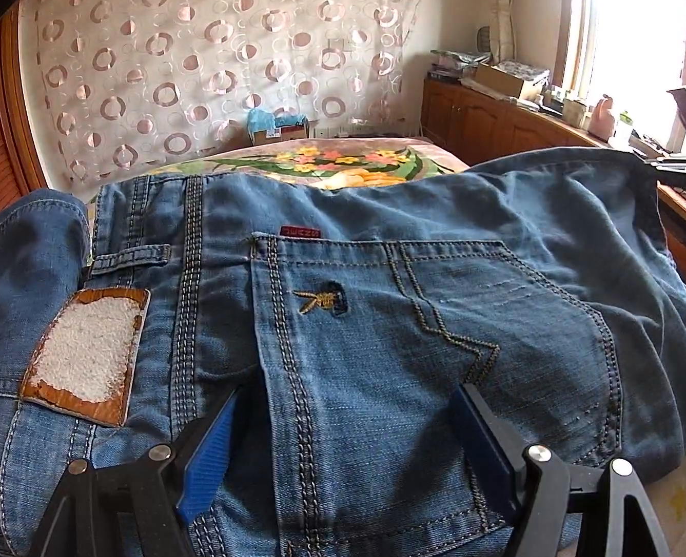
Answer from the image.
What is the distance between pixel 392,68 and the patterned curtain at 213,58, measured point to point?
38.9 inches
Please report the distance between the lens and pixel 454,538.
2.7 inches
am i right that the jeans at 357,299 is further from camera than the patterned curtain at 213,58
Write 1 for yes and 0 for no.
0
